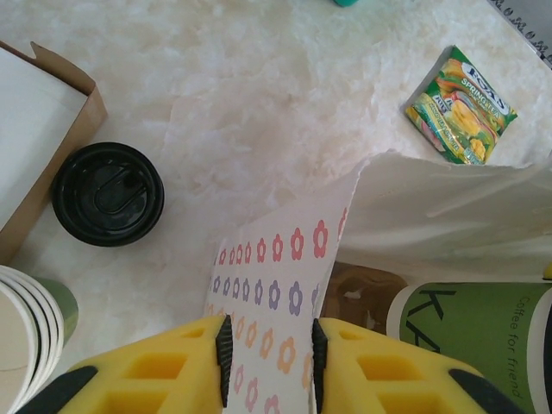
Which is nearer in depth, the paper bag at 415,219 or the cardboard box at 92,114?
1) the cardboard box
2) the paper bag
2

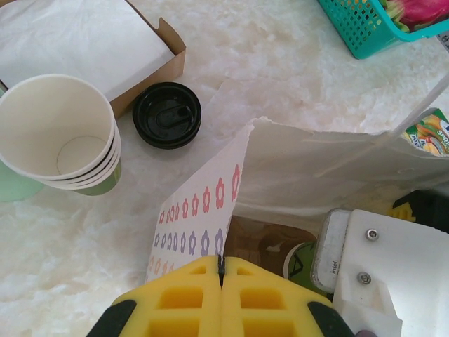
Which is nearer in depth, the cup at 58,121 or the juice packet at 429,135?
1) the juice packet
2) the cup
2

